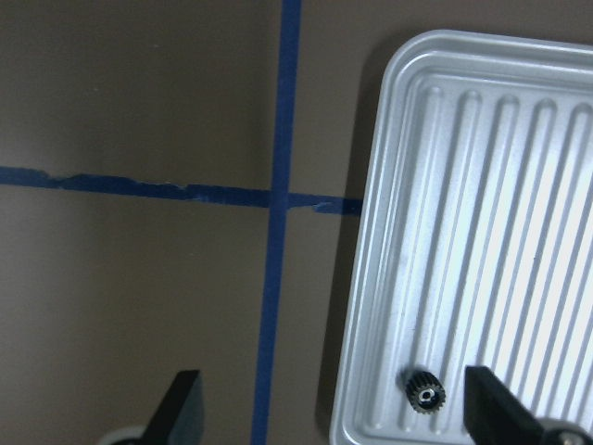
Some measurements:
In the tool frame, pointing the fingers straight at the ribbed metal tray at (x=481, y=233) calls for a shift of 9.2 centimetres to the right and 4.2 centimetres up.
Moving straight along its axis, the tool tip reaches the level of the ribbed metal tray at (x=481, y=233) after 9.0 centimetres.
